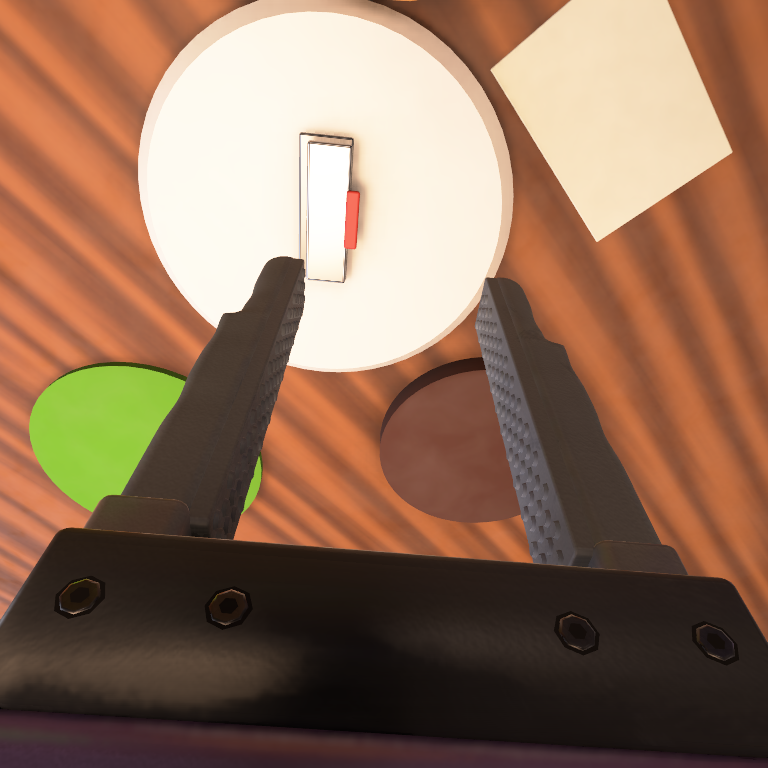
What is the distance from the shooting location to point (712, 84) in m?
0.309

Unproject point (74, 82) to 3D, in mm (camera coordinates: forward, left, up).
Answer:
(315, 180, 176)

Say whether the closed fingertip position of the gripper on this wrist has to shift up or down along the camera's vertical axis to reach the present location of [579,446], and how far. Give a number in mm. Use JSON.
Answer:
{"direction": "down", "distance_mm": 39}

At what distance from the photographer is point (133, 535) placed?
6.3 centimetres

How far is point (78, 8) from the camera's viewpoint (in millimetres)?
295

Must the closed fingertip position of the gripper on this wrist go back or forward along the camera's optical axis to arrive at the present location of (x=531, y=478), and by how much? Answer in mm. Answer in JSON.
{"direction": "back", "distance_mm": 63}

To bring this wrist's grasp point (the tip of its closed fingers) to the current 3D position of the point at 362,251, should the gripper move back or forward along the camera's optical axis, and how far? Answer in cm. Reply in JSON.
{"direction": "forward", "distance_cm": 19.0}

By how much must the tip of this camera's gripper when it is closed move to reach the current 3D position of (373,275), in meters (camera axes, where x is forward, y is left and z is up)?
(0.200, 0.010, 0.045)

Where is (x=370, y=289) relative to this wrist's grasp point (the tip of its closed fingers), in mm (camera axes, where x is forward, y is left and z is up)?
(206, 12, 37)

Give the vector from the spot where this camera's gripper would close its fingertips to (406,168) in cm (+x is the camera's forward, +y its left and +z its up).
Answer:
(16.0, -1.1, 10.2)

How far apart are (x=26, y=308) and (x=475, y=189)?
1.100ft

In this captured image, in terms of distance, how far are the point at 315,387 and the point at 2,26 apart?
0.950ft

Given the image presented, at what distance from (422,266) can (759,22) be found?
22.3 cm

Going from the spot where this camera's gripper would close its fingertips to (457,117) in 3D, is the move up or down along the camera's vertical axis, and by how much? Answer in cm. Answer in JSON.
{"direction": "up", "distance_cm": 12.4}

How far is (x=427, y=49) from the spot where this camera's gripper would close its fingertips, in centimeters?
19.8

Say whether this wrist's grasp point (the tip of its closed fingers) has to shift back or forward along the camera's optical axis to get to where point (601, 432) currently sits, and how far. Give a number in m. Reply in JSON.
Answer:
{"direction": "back", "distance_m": 0.062}

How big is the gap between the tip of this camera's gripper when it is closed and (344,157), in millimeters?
179

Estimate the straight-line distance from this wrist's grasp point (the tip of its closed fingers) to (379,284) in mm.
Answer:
207

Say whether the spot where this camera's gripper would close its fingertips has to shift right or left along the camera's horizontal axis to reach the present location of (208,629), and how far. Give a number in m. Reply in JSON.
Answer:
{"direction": "left", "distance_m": 0.020}

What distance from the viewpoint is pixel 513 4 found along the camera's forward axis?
0.290 m
